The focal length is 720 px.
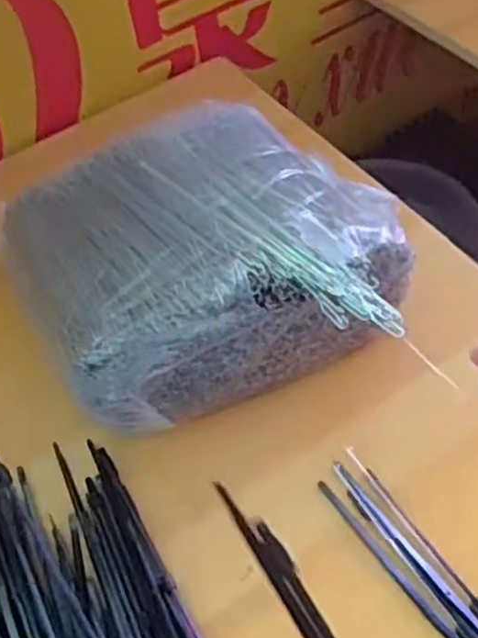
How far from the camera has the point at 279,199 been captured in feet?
1.413

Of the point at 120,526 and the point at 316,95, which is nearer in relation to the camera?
the point at 120,526

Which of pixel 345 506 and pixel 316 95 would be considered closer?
pixel 345 506

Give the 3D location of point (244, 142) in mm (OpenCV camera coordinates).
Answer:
(4, -114, 473)

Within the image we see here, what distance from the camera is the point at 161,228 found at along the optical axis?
43.1 centimetres

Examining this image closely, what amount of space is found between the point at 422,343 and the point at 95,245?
20.6cm

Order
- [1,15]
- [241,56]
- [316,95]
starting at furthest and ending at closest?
1. [316,95]
2. [241,56]
3. [1,15]

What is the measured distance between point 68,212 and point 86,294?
2.80 inches

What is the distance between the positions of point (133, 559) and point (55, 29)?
408 mm

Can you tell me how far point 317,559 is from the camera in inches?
14.84

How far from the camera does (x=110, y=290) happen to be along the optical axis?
42.0cm

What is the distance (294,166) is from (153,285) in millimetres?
124

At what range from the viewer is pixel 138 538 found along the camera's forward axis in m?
0.382

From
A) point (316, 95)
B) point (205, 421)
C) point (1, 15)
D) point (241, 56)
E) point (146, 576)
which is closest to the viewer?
point (146, 576)

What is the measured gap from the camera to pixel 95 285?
16.77 inches

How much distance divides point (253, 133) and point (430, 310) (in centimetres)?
16.5

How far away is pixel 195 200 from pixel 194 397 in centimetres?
11.9

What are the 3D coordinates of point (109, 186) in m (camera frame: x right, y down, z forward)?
(-0.082, -0.083, 0.463)

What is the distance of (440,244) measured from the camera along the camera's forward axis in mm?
478

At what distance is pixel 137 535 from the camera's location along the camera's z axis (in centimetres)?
38.4

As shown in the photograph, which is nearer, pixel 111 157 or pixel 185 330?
pixel 185 330

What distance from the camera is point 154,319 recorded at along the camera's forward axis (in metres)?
0.397

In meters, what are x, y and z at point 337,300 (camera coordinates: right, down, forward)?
(0.052, -0.009, 0.378)
